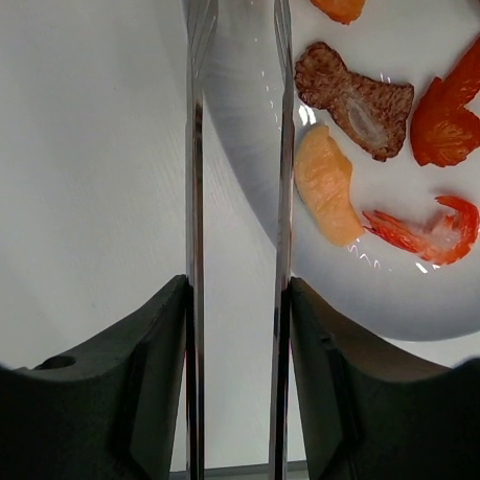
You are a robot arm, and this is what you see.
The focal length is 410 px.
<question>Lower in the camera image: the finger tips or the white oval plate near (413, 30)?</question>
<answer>the finger tips</answer>
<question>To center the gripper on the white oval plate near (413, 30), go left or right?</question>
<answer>right</answer>
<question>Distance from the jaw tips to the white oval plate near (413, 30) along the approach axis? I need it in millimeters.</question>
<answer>about 147 mm</answer>
